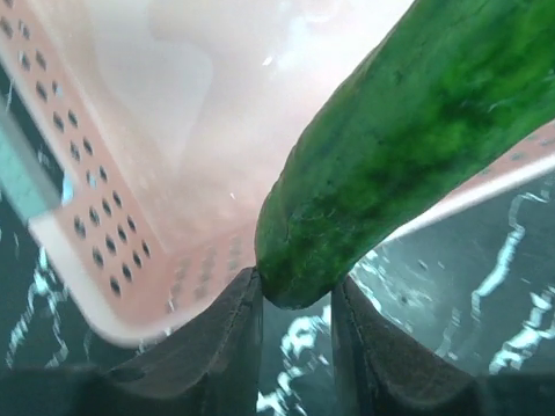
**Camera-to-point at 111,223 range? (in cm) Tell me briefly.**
It's 24.1 cm away.

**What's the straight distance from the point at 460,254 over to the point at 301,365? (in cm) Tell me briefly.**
Close to 11.9 cm.

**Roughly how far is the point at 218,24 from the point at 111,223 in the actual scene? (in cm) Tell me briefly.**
11.2 cm

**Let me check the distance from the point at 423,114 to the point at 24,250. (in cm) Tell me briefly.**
Somewhere around 27.0 cm.

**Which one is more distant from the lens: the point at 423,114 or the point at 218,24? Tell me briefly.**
The point at 218,24 is the farther one.

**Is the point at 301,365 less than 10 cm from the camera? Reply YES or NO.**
NO

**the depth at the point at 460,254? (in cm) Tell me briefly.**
Its depth is about 29.4 cm.

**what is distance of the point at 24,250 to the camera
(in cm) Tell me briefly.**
Estimated at 28.9 cm.

